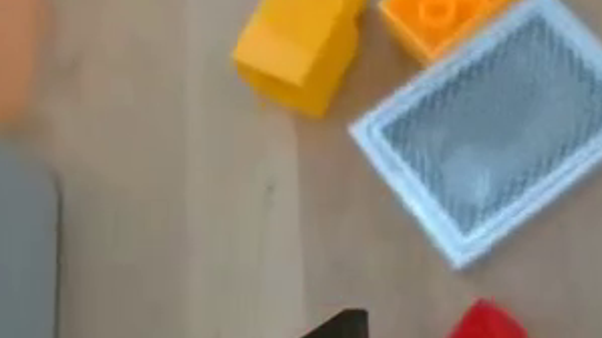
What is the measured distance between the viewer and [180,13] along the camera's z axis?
30.1 cm

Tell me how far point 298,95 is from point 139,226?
0.08 meters

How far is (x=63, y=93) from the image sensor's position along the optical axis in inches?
11.99

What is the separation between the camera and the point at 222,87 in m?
0.28

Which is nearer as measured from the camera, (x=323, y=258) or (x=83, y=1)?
(x=323, y=258)

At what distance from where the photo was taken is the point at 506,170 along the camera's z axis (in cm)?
21.6

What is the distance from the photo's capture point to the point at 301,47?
24.1 cm

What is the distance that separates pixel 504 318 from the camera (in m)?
0.19

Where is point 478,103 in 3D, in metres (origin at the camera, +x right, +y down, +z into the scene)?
(0.063, -0.024, 0.228)

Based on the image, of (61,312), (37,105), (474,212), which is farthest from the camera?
(37,105)

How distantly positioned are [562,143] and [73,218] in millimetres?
194

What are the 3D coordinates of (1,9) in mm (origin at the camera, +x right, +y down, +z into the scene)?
(-132, -71, 330)

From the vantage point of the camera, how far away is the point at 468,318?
19.2 centimetres

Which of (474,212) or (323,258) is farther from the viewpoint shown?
(323,258)

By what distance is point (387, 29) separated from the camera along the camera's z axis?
0.27 metres

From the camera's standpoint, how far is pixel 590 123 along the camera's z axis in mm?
213

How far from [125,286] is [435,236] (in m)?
0.12

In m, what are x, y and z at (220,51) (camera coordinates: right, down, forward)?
(-0.032, -0.049, 0.289)

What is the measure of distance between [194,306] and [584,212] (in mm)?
149

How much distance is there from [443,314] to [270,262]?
0.07m

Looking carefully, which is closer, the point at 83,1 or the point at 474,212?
the point at 474,212

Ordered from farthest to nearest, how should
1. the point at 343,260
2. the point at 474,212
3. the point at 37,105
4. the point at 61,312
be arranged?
the point at 37,105
the point at 61,312
the point at 343,260
the point at 474,212
